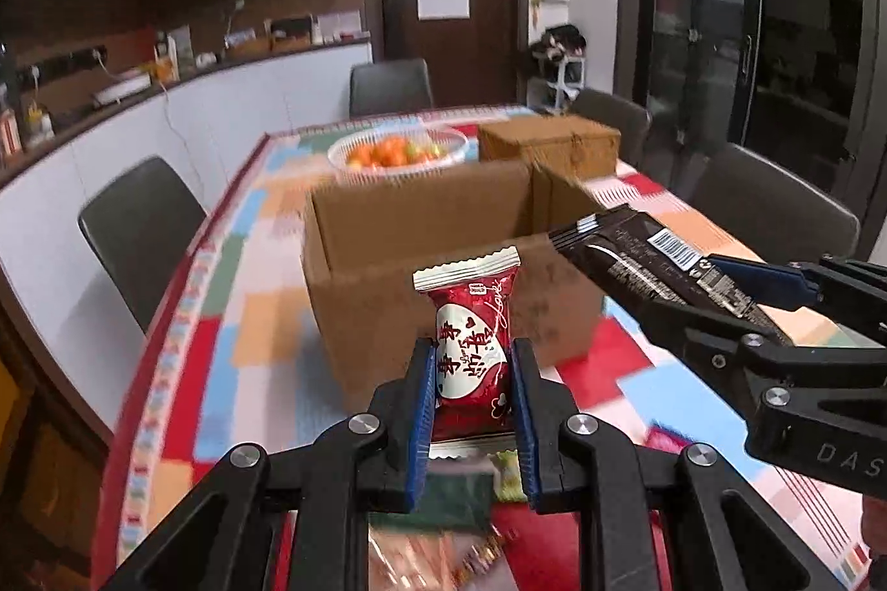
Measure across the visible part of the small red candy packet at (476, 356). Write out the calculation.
Physical span ≈ 5.5 cm
Edges: (465, 260), (486, 433)
Apparent span = √((486 - 465)² + (433 - 260)²) = 174 px
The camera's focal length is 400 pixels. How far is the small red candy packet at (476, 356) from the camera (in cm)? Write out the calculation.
Distance = focal length × physical span / apparent span = 400 × 5.5 / 174 = 12.6 cm
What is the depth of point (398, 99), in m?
1.678
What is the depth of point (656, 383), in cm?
33.6
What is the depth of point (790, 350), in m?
0.094
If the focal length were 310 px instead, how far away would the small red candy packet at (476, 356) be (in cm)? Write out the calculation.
Distance = focal length × physical span / apparent span = 310 × 5.5 / 174 = 9.8 cm
